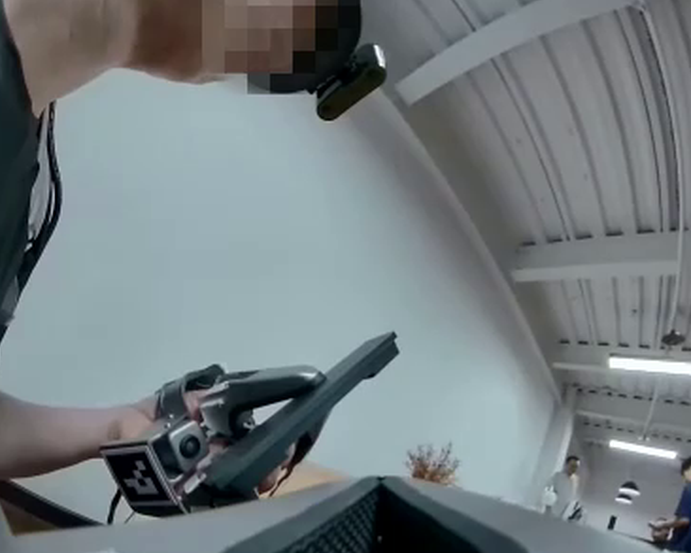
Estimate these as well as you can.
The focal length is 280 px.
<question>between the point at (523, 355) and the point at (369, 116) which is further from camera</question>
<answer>It's the point at (523, 355).</answer>
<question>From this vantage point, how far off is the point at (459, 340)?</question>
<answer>I'd say 6.6ft.</answer>
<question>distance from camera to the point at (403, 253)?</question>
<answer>Approximately 6.0ft.</answer>
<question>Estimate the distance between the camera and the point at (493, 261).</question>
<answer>The camera is 7.3ft from the point at (493, 261).</answer>
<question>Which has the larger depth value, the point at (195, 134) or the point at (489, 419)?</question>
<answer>It's the point at (489, 419).</answer>
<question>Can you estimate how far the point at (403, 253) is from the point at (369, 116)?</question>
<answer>Close to 3.2ft.</answer>
